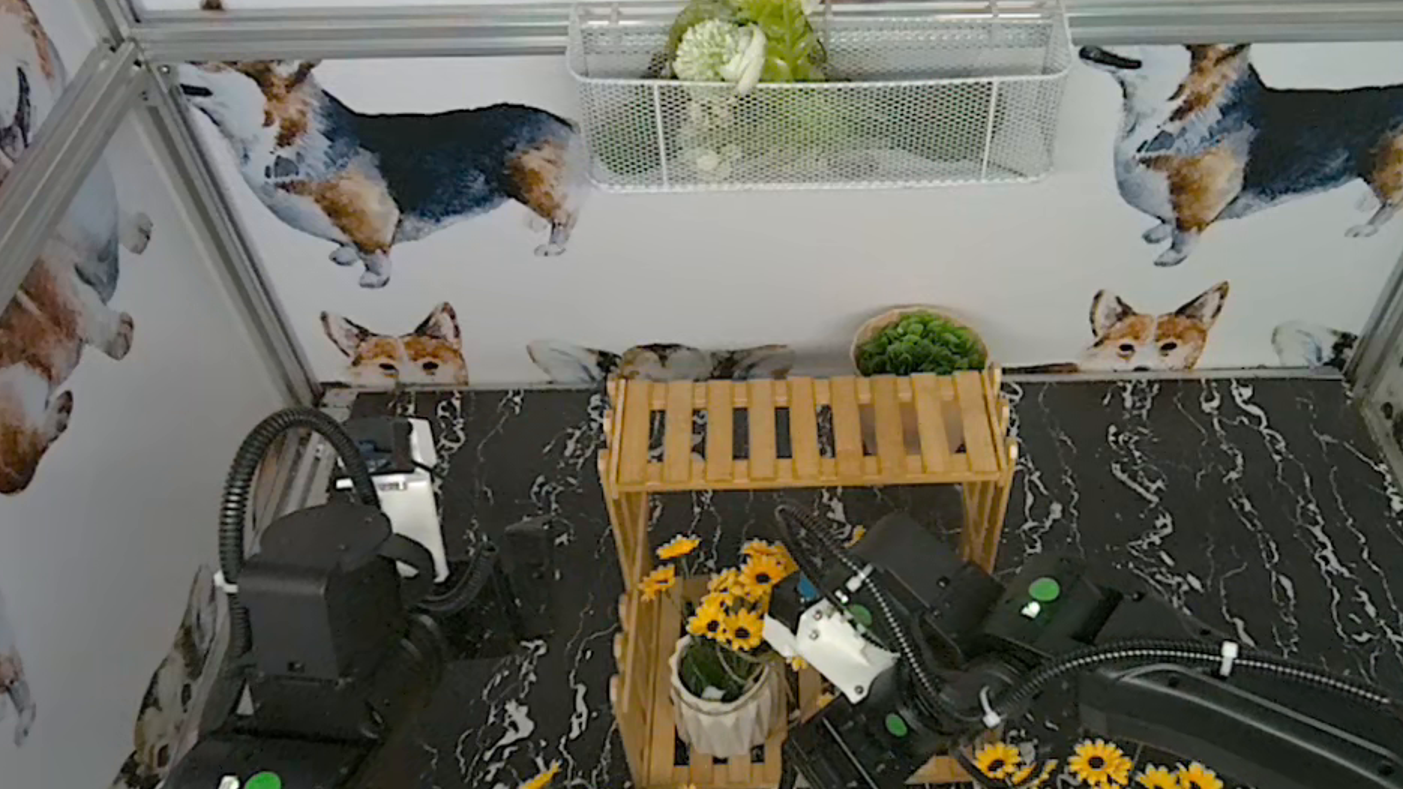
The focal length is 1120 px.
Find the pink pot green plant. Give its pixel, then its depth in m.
(902, 339), 1.111 m
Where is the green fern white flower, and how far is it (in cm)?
(748, 33), 82.8 cm
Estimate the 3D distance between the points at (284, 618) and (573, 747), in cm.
51.8
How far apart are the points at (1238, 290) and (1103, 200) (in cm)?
20.6
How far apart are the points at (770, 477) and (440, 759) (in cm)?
40.8
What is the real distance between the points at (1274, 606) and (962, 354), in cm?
37.9
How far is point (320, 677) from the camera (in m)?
0.502
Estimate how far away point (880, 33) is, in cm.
93.0
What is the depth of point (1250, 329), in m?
1.254
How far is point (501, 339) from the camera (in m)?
1.237
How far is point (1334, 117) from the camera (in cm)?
104.5
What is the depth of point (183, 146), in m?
1.001
